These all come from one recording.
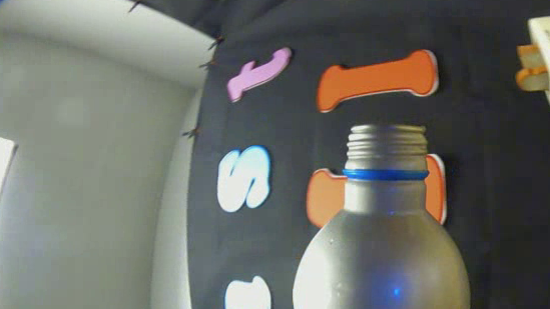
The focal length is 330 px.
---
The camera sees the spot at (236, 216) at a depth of 90 cm.
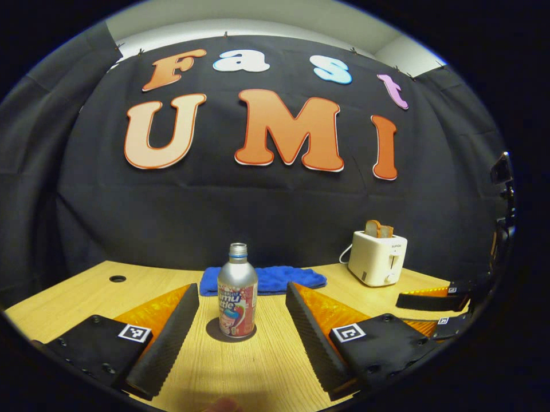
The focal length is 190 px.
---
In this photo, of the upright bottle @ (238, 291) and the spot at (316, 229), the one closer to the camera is the upright bottle @ (238, 291).
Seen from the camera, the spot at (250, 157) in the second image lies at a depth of 52 cm.
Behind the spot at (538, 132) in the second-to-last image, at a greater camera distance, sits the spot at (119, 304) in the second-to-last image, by 79 cm.
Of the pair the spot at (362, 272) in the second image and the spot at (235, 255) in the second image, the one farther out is the spot at (362, 272) in the second image.
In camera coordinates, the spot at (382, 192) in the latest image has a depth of 63 cm.
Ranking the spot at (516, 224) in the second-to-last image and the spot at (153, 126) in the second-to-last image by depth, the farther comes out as the spot at (153, 126) in the second-to-last image.
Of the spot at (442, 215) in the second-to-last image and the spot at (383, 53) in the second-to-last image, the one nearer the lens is the spot at (442, 215) in the second-to-last image.
